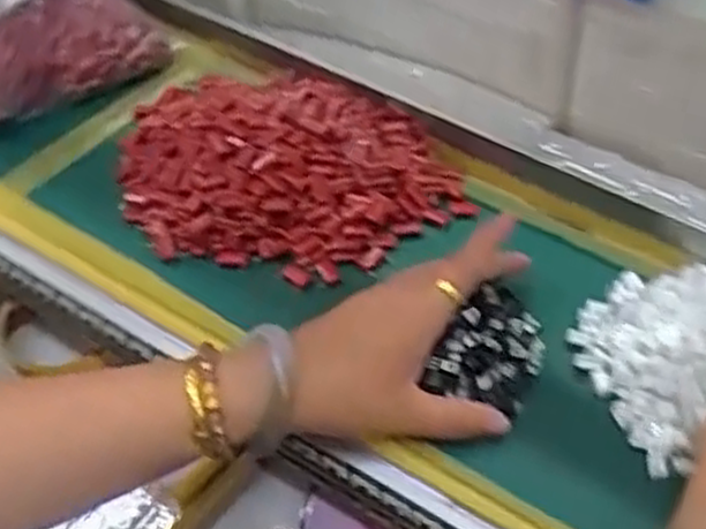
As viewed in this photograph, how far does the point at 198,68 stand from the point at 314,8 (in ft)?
0.437

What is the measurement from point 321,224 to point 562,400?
17.2 cm

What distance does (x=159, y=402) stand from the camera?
42.7cm

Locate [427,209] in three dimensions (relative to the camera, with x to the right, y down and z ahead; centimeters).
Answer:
(4.6, -3.3, 54.4)

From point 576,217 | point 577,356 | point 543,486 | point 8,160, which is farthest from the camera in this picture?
point 8,160

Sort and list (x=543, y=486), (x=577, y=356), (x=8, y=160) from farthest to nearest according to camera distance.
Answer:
(x=8, y=160) → (x=577, y=356) → (x=543, y=486)

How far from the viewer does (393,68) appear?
2.359ft

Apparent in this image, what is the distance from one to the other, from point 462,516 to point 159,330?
0.651ft

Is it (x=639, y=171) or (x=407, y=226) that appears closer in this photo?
(x=407, y=226)

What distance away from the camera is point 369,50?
725 millimetres

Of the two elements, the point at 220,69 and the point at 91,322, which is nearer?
the point at 91,322

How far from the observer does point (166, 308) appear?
0.513 meters

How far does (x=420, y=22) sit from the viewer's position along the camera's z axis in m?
0.670

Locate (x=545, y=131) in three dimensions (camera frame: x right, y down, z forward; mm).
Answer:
(142, -98, 657)

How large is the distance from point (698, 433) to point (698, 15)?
0.267 m

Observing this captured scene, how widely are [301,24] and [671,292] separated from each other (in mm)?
419

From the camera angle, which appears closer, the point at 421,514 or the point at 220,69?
the point at 421,514

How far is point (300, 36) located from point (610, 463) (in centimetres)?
48.3

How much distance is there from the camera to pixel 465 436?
0.431m

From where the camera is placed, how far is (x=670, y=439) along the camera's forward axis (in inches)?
16.32

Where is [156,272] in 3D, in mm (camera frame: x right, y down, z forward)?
(-107, 5, 527)

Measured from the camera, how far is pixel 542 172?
518mm

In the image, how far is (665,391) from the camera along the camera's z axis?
0.427 meters
